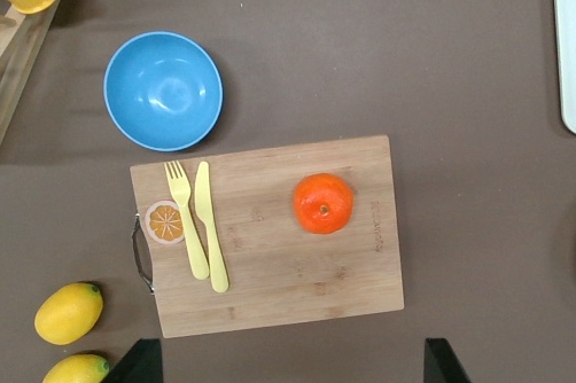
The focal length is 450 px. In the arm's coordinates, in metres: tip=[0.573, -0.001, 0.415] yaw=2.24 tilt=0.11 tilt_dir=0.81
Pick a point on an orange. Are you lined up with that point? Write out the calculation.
Orange: at (322, 195)
Spot straight below the gripper: (309, 167)
Gap right in the picture ≈ 0.016 m
Gap up in the picture ≈ -0.024 m
Picture right, in the arm's axes = (cos(yaw), sin(yaw)) = (cos(2.24), sin(2.24)) = (-0.620, 0.784)
Picture up, in the arm's axes = (-sin(yaw), cos(yaw)) = (-0.784, -0.620)
Move = gap right × picture right + gap up × picture up = 0.016 × (-0.620, 0.784) + (-0.024) × (-0.784, -0.620) = (0.009, 0.027) m
Target = tip + move = (0.573, -0.001) + (0.009, 0.027) = (0.582, 0.026) m
Distance to move = √(0.009² + 0.027²) = 0.028 m
Lined up (within 0.02 m)? 0.028 ≥ 0.02, so no
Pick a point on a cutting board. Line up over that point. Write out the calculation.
Cutting board: at (292, 275)
Spot straight below the gripper: (309, 167)
Gap right in the picture ≈ -0.027 m
Gap up in the picture ≈ -0.145 m
Picture right, in the arm's axes = (cos(yaw), sin(yaw)) = (cos(2.24), sin(2.24)) = (-0.620, 0.784)
Picture up, in the arm's axes = (-sin(yaw), cos(yaw)) = (-0.784, -0.620)
Move = gap right × picture right + gap up × picture up = -0.027 × (-0.620, 0.784) + (-0.145) × (-0.784, -0.620) = (0.130, 0.069) m
Target = tip + move = (0.573, -0.001) + (0.130, 0.069) = (0.703, 0.068) m
Distance to move = √(0.130² + 0.069²) = 0.147 m
Lined up before moving (within 0.02 m)? 0.147 ≥ 0.02, so no
